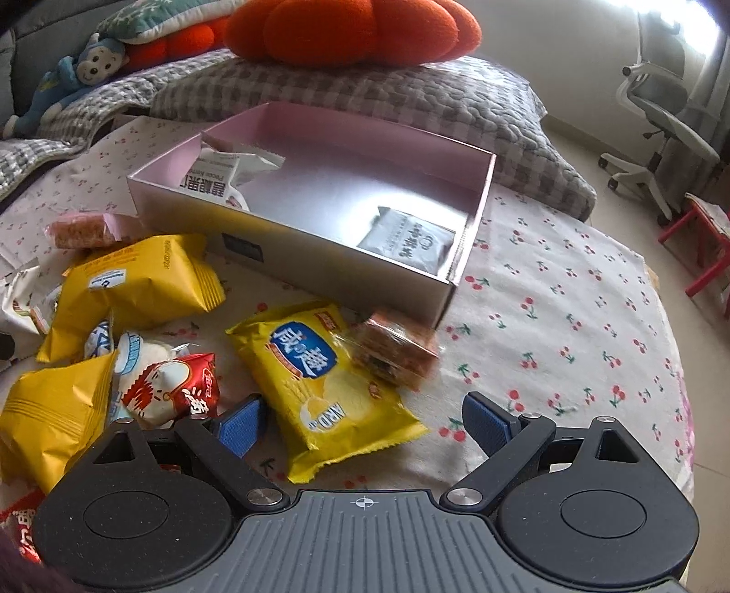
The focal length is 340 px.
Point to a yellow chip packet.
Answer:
(319, 383)

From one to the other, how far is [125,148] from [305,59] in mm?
274

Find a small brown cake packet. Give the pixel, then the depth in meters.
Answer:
(392, 351), 0.148 meters

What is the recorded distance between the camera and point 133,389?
12.5 centimetres

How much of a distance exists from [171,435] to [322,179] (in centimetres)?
26.1

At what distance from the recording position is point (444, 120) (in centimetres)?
31.8

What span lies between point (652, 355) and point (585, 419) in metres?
0.114

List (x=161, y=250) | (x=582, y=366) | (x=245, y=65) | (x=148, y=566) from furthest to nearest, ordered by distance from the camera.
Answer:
1. (x=245, y=65)
2. (x=582, y=366)
3. (x=161, y=250)
4. (x=148, y=566)

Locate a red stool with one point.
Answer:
(711,271)

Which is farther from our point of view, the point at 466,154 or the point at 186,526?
the point at 466,154

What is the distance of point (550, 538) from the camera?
41mm

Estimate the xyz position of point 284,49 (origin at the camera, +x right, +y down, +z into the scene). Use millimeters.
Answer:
(-97, -315, 305)

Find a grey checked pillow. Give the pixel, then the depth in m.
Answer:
(365,95), 0.331 m

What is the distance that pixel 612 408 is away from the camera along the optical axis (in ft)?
0.564

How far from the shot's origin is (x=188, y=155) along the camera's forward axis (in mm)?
250

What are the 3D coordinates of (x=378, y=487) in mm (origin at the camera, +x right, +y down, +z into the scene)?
(6, 76, 138)

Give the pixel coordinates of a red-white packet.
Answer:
(168, 388)

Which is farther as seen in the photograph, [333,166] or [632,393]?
[333,166]

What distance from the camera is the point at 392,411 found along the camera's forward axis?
14.3 cm

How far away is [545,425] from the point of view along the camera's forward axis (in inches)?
3.21

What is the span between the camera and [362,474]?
141mm

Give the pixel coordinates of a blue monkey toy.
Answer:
[82,68]

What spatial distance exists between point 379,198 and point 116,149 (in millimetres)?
393
